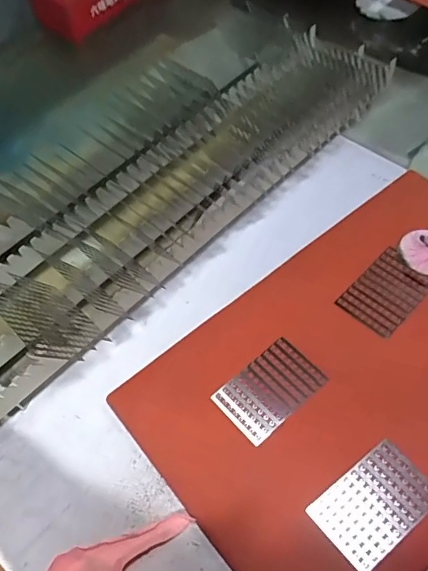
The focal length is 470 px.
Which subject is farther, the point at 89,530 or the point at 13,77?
the point at 13,77

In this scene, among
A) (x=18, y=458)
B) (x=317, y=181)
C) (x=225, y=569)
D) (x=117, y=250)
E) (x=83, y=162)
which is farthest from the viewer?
(x=83, y=162)

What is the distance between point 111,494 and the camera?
36.4 centimetres

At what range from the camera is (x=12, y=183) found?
0.627 m

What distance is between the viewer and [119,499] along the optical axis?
14.22 inches

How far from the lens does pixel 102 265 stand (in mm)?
446

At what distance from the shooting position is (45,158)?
65.9cm

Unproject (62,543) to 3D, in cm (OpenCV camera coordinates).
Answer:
(-11.9, 20.3, 34.4)

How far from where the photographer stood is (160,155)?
519mm

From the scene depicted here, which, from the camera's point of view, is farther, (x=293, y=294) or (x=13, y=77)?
(x=13, y=77)

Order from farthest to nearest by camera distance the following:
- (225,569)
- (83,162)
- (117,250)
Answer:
(83,162), (117,250), (225,569)

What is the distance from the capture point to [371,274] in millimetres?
451

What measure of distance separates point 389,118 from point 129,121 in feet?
1.151

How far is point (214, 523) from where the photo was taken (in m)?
0.345

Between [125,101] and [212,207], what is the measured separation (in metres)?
0.333

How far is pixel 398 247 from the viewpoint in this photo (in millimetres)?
459

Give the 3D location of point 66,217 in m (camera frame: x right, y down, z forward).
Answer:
(-0.152, -0.066, 0.491)

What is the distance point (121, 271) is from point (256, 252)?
142mm

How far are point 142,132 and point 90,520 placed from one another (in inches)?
21.12

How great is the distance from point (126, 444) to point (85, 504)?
5.7 centimetres

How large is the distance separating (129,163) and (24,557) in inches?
14.72

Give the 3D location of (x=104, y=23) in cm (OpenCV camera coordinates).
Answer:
(-16.8, -39.0, 76.7)
